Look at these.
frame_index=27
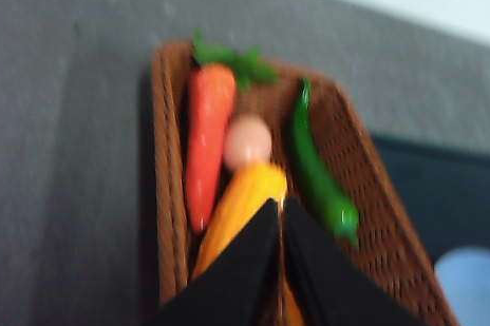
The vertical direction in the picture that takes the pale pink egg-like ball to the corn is down.
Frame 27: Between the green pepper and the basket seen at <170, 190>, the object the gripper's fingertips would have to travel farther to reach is the green pepper.
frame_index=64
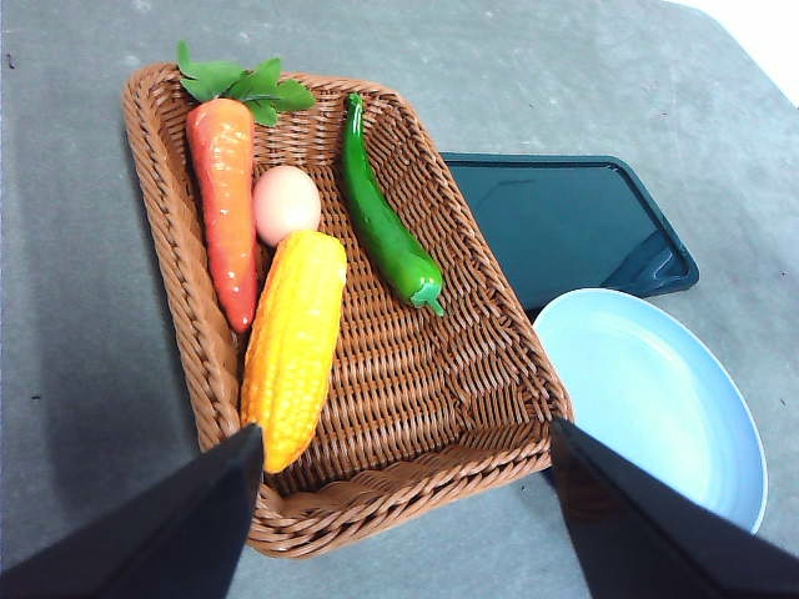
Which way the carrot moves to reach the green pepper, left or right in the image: right.
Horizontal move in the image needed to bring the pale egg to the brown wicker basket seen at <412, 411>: right.
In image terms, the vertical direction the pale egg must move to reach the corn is down.
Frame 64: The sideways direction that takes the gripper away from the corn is right.
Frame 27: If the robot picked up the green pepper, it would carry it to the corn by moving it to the left in the frame.
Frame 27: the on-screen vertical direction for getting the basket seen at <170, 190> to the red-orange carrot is up
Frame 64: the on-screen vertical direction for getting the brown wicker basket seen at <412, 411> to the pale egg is up
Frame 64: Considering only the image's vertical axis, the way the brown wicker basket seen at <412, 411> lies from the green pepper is down.
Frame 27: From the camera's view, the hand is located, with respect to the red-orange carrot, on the right.
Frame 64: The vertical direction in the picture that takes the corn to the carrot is up.
